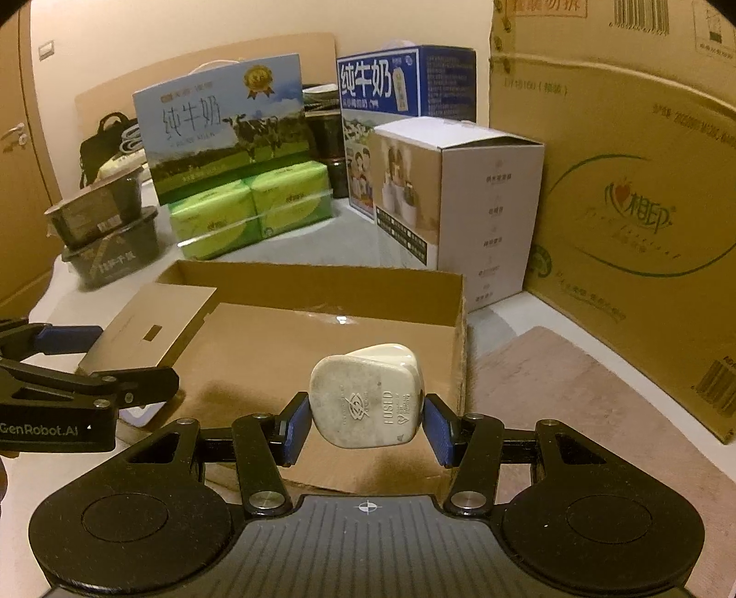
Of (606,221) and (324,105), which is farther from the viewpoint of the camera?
(324,105)

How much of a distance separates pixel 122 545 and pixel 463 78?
0.477m

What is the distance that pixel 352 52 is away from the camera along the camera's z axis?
133.8 centimetres

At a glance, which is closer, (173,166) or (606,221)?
(606,221)

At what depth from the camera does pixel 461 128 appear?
283 millimetres

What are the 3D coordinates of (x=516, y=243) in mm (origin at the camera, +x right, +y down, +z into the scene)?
(159, -80, 336)

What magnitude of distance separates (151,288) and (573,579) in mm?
269

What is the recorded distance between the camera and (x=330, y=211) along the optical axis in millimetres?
573

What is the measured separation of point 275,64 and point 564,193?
1.521 ft

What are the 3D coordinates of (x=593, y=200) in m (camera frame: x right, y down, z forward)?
(0.215, -0.113, 0.262)

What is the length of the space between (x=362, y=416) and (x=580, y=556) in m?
0.101

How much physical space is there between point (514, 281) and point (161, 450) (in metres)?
0.379

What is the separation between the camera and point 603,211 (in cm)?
25.7

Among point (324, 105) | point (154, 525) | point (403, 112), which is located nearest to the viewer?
point (154, 525)

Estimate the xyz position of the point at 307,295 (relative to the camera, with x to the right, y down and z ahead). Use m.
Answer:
(-0.064, -0.025, 0.363)

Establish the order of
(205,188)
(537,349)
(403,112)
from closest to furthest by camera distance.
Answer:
1. (537,349)
2. (403,112)
3. (205,188)

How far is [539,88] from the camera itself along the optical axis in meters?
0.253

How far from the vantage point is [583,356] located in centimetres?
30.2

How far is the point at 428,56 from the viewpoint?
0.302 meters

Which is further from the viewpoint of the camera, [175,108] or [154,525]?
[175,108]

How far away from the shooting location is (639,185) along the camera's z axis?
0.211 meters

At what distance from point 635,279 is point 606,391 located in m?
0.110

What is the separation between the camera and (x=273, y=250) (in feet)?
1.666
